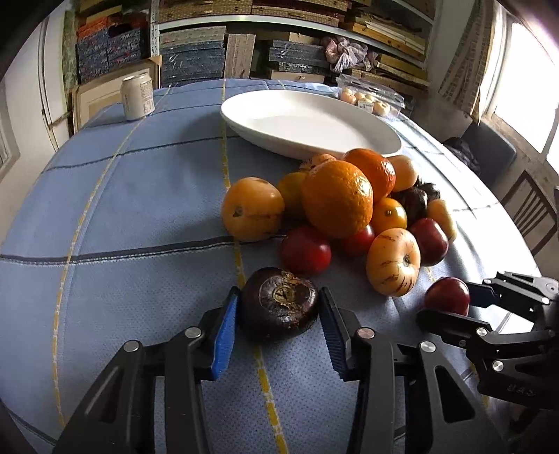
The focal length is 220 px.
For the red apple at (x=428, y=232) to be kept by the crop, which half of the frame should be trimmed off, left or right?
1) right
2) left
2)
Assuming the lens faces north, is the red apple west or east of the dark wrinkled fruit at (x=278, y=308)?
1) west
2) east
2)
